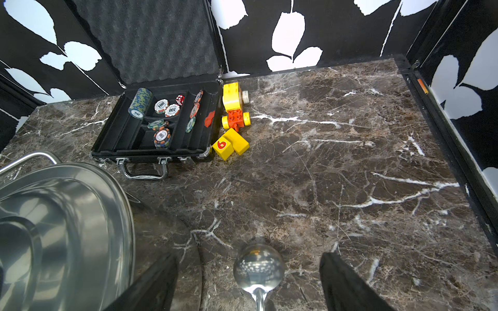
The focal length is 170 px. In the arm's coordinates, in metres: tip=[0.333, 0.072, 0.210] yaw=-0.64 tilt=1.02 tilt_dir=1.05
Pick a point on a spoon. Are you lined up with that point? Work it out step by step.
Spoon: pixel (258, 266)
Spot straight below the gripper: (272, 268)
Error right in the image ≈ -0.019 m
Error up in the image ≈ 0.002 m
Image right, in the arm's axes = (cos(yaw), sin(yaw)) = (cos(-0.64), sin(-0.64)) = (0.802, -0.597)
Image up, in the arm's axes = (-sin(yaw), cos(yaw)) = (0.597, 0.802)
Move = error right × image right + error up × image up = -0.019 × (0.802, -0.597) + 0.002 × (0.597, 0.802) = (-0.014, 0.013) m
Target = tip + move = (0.333, 0.072) + (-0.014, 0.013) = (0.319, 0.085) m
Length of the move = √((-0.014)² + 0.013²) = 0.019 m
Lined up (within 0.02 m)? 0.019 < 0.02, so yes
